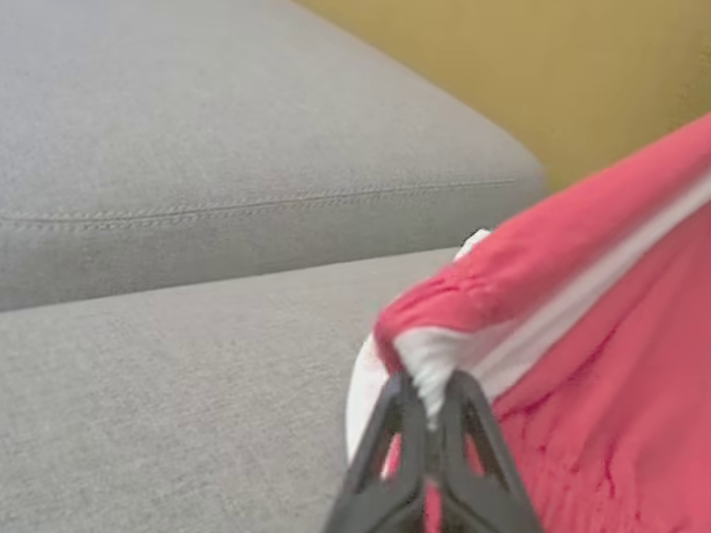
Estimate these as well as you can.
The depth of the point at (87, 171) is 18.0 inches.
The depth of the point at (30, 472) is 8.0 inches.
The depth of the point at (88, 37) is 24.8 inches.
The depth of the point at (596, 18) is 26.7 inches.
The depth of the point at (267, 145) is 21.0 inches.
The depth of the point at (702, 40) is 23.5 inches.
